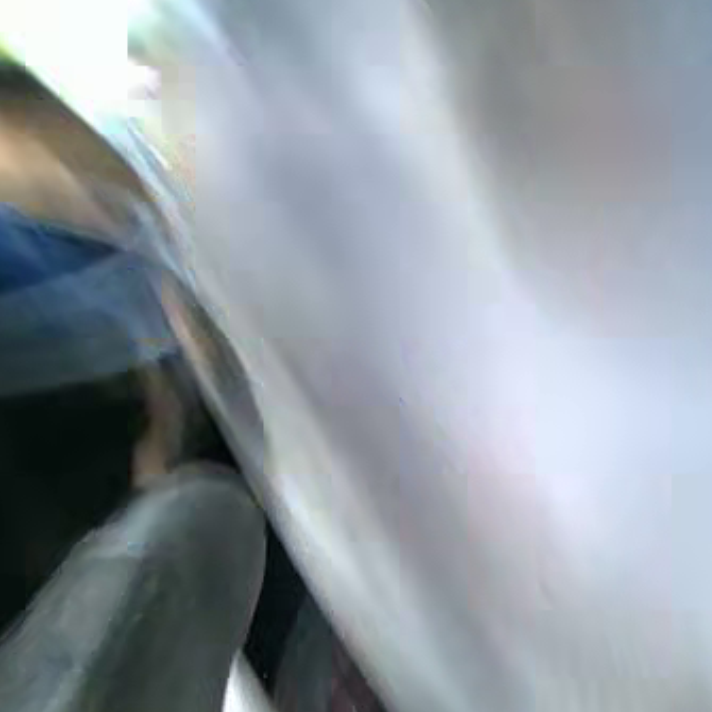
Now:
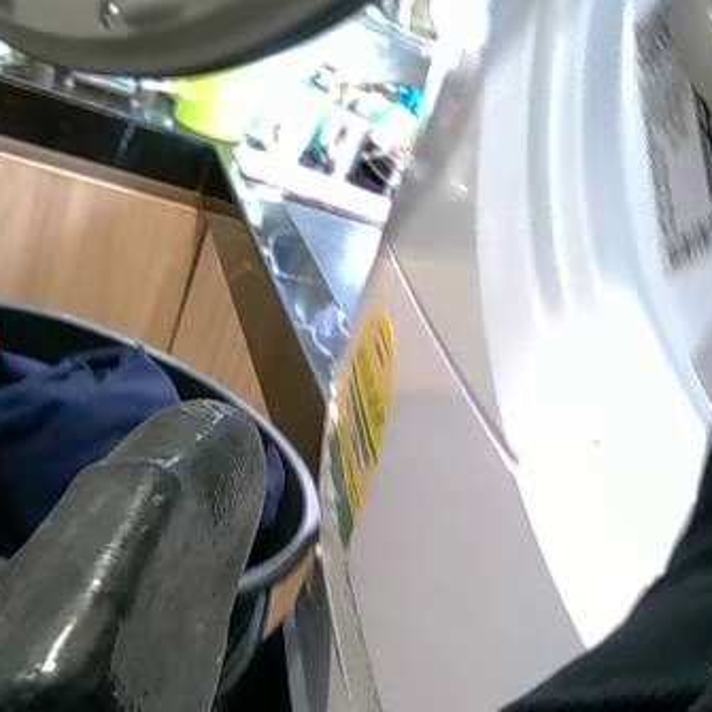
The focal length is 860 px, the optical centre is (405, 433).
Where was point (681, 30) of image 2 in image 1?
out of view
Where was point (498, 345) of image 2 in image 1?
out of view
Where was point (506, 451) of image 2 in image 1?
out of view
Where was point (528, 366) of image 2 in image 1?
out of view
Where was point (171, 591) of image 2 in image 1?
on the gripper
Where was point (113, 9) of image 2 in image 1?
out of view
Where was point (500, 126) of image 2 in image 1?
out of view
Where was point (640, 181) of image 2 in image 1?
out of view
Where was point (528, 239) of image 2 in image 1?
out of view
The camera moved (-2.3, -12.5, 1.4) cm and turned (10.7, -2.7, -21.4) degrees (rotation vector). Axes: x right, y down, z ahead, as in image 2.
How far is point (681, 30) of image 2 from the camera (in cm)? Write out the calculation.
Same point in image 1: out of view, so can't triangulate
Depth ≈ 21.7 cm
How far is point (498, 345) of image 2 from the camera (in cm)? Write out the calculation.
Same point in image 1: out of view, so can't triangulate
Depth ≈ 22.9 cm
